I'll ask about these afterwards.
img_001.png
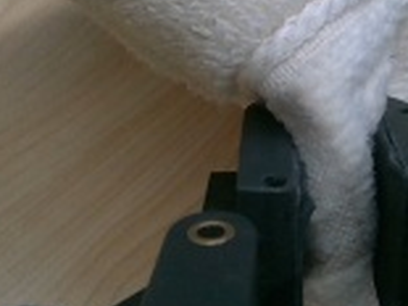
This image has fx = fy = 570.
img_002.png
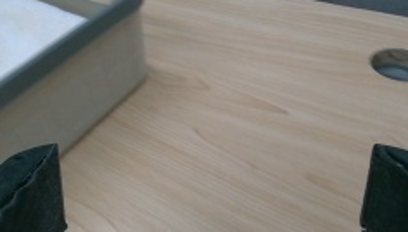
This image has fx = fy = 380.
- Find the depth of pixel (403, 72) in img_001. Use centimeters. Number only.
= 10.2
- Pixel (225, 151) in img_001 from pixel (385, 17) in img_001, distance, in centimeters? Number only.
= 11.6
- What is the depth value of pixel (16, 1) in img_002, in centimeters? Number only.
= 33.2
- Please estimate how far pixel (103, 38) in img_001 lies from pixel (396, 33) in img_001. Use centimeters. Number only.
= 14.6
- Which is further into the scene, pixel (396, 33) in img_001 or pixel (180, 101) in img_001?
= pixel (180, 101) in img_001
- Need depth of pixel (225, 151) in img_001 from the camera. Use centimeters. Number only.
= 20.4
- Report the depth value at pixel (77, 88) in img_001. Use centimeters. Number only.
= 20.8
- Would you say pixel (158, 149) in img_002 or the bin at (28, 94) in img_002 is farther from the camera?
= pixel (158, 149) in img_002
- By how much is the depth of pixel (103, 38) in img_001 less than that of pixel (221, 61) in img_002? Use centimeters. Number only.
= 13.8
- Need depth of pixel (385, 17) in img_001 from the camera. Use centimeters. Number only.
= 9.3
